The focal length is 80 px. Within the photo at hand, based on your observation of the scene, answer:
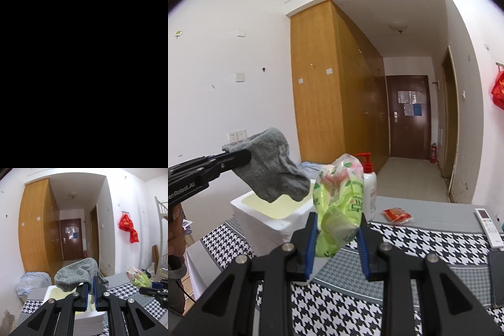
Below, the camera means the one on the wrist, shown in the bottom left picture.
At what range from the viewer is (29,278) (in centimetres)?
110.0

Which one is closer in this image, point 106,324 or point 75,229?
point 106,324

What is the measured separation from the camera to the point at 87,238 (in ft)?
11.418

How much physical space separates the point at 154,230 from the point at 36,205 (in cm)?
297.9

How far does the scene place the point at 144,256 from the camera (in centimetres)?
160.8

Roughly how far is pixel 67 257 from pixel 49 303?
3964 mm

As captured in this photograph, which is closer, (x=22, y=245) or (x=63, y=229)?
(x=22, y=245)

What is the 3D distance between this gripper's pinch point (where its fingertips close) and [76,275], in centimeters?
2.8

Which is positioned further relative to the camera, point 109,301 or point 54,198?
point 54,198

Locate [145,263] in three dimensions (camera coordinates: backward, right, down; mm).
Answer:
(-1660, 1664, 277)

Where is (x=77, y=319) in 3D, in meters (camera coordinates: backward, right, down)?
(-0.135, -0.020, 0.155)

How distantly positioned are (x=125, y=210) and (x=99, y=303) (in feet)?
5.722

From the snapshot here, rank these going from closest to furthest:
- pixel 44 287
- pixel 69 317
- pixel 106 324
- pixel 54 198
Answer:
pixel 69 317 → pixel 106 324 → pixel 44 287 → pixel 54 198

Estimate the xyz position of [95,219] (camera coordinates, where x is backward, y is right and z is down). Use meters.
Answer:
(-2.681, 0.373, -1.154)

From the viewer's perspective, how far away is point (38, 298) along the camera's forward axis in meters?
0.393

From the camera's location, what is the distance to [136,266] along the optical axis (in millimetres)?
1598

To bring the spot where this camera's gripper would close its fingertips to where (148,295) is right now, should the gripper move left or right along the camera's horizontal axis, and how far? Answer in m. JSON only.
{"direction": "right", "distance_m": 0.123}

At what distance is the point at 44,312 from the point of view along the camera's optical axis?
0.164ft

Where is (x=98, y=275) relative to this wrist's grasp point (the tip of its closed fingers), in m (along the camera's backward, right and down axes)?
(-0.004, 0.014, -0.003)

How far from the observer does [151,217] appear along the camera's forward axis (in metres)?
1.475

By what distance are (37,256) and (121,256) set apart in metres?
1.628

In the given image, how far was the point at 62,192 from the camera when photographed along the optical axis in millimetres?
1893

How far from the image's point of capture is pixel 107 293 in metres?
0.075

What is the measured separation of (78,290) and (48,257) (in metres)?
1.498

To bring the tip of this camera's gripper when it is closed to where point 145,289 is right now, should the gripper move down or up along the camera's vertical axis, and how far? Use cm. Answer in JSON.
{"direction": "down", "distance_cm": 3.4}

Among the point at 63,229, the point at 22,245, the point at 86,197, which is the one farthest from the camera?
the point at 63,229

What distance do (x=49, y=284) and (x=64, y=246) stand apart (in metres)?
2.737
